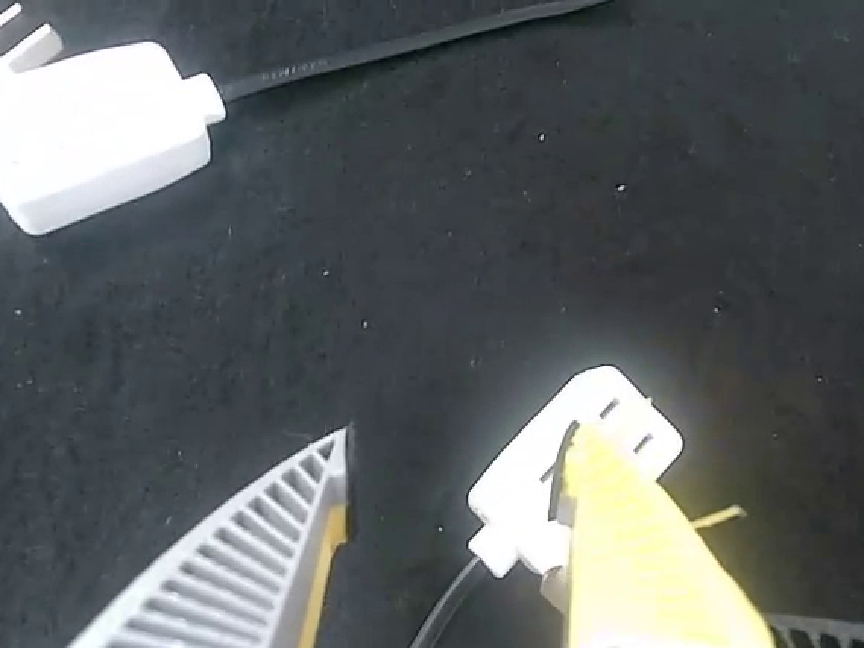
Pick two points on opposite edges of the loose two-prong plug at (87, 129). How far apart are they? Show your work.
Actual size ≈ 4.1 cm
Edge pixels: (81, 219), (93, 51)
Apparent size = √((93 − 81)² + (219 − 51)²) = 168 px
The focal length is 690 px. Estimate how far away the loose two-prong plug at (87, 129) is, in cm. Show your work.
Distance = focal length × actual size ÷ apparent size = 690 × 4.1 ÷ 168 = 16.8 cm
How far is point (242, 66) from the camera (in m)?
0.20
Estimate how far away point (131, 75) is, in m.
0.17
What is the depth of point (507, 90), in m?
0.21
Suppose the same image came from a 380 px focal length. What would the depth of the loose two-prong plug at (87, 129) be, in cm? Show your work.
Distance = focal length × actual size ÷ apparent size = 380 × 4.1 ÷ 168 = 9.3 cm
